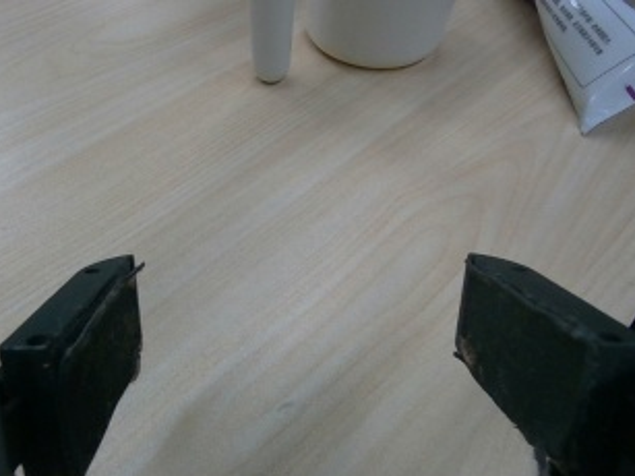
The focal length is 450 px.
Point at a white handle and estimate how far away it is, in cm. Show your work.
Position in the image: (271, 40)
Opposite edges: (253, 42), (290, 42)
Size in pixels = 290 − 253 = 37 px
Actual size ≈ 1.6 cm
Depth = focal length × actual size ÷ size in pixels = 450 × 1.6 ÷ 37 = 19.5 cm
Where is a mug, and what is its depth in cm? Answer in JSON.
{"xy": [373, 25], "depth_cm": 20.0}
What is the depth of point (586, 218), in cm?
16.9
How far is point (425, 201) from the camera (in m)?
0.172
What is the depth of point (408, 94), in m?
0.212
